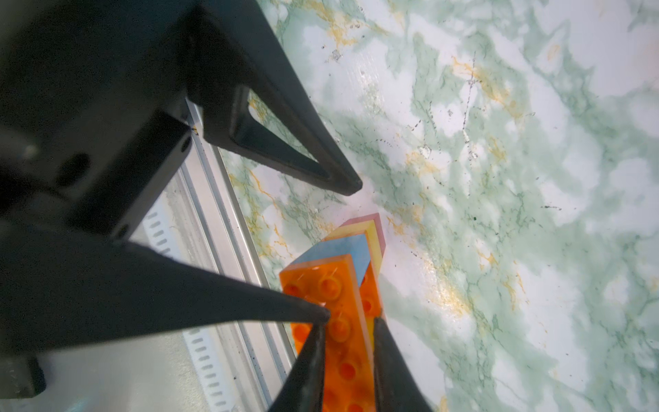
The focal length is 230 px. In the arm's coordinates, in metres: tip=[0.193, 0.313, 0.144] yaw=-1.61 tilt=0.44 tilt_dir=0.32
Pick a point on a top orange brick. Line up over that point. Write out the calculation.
Top orange brick: at (328, 282)
Where the gripper would land: (354, 334)
Error right in the picture: about -0.010 m
Error up in the picture: about 0.020 m
Picture right, in the arm's axes = (cos(yaw), sin(yaw)) = (cos(-1.61), sin(-1.61)) = (-0.039, -0.999)
Picture up, in the arm's axes = (-sin(yaw), cos(yaw)) = (0.999, -0.039)
Move = error right * picture right + error up * picture up = -0.010 * (-0.039, -0.999) + 0.020 * (0.999, -0.039) = (0.020, 0.009) m
New position = tip + move = (0.193, 0.313) + (0.020, 0.009) = (0.213, 0.322) m
Distance to move = sqrt(0.020^2 + 0.009^2) = 0.022 m
Already lined up (within 0.02 m)? 0.022 >= 0.02, so no
